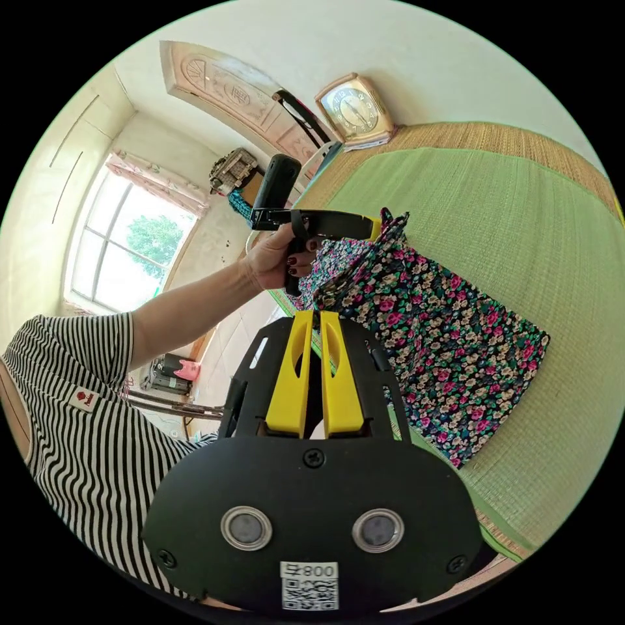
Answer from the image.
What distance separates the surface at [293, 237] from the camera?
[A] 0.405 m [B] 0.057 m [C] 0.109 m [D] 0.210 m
[D] 0.210 m
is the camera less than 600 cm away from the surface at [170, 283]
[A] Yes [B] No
[A] Yes
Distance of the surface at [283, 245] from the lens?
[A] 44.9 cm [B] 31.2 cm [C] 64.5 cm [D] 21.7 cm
[D] 21.7 cm
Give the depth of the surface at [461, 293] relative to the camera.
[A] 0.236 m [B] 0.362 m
[A] 0.236 m
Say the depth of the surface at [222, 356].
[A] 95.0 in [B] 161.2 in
[A] 95.0 in
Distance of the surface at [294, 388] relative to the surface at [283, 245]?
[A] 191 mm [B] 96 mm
[A] 191 mm
